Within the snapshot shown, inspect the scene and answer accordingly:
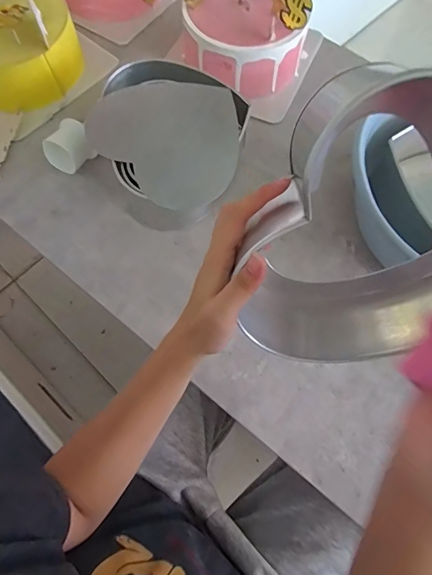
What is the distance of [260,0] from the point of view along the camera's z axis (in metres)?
0.55

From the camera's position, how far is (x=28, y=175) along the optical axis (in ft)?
1.81

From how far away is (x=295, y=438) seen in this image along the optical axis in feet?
1.47

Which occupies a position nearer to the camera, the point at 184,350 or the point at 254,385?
the point at 184,350

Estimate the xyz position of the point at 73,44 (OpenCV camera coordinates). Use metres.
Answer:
(-0.201, -0.344, 0.566)

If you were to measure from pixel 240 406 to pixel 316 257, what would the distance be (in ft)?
0.69

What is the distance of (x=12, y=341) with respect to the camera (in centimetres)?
96.6

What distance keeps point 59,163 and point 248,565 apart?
0.52 m

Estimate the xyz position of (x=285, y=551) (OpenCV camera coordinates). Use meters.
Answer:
(0.075, 0.284, 0.462)

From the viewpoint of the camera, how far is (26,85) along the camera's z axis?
0.55 m

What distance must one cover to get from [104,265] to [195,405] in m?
0.21

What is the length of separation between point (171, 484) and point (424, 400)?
1.234 ft

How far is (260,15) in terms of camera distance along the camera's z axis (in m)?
0.55

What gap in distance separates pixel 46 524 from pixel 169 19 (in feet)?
2.32

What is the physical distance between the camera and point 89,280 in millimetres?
522

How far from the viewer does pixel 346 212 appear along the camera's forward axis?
1.771 ft

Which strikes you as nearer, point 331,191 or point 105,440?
point 105,440

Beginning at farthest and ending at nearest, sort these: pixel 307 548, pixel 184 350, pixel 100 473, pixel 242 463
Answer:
pixel 242 463, pixel 307 548, pixel 100 473, pixel 184 350

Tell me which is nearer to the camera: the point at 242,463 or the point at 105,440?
the point at 105,440

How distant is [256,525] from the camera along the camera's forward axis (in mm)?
494

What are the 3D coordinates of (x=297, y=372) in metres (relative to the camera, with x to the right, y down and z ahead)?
(0.091, 0.094, 0.467)

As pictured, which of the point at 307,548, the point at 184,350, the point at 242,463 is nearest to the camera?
the point at 184,350

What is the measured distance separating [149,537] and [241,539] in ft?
0.39
